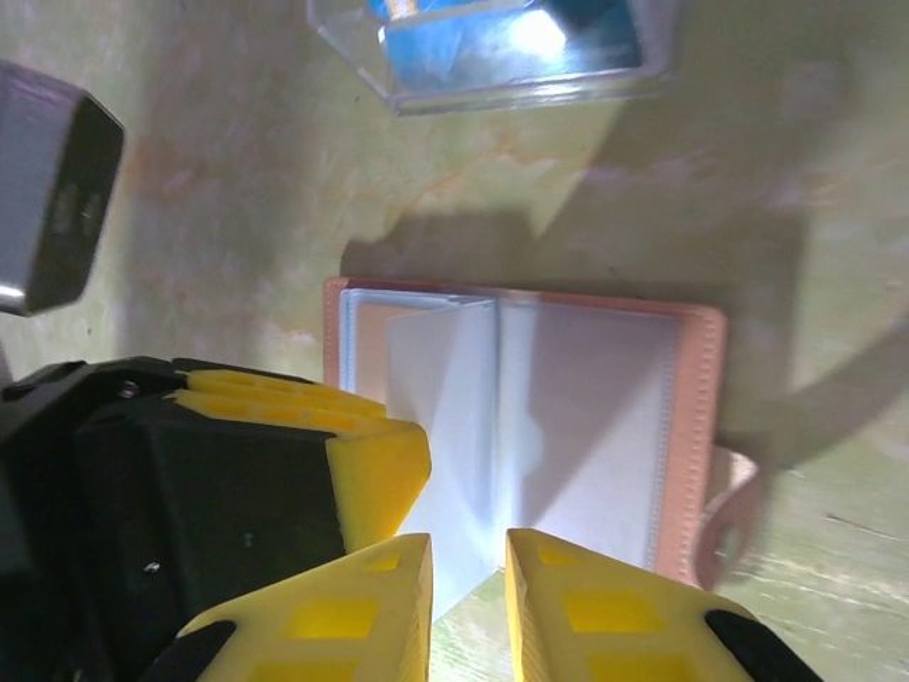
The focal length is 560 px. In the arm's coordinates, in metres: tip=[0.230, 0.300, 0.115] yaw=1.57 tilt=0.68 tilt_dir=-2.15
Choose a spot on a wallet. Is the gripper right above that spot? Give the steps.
Wallet: at (563, 405)
Going straight down, the gripper lands at: (630, 439)
Gap right in the picture ≈ -0.022 m
Gap up in the picture ≈ 0.008 m
Picture right, in the arm's axes = (cos(yaw), sin(yaw)) = (cos(1.57), sin(1.57)) = (0.001, 1.000)
Picture up, in the arm's axes = (-sin(yaw), cos(yaw)) = (-1.000, 0.001)
Move = gap right * picture right + gap up * picture up = -0.022 * (0.001, 1.000) + 0.008 * (-1.000, 0.001) = (-0.008, -0.022) m
Goal = tip + move = (0.230, 0.300) + (-0.008, -0.022) = (0.222, 0.278) m
Length of the move = sqrt((-0.008)^2 + (-0.022)^2) = 0.023 m
Lined up (within 0.02 m)? 0.023 >= 0.02, so no
